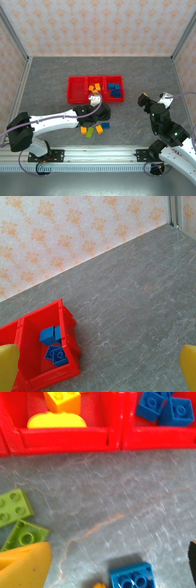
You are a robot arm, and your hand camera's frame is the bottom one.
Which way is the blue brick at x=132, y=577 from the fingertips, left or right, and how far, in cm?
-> right: 1.6 cm
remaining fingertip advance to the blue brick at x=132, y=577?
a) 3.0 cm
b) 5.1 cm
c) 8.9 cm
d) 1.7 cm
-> b)
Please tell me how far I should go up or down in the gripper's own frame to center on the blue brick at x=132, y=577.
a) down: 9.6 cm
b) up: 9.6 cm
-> a)
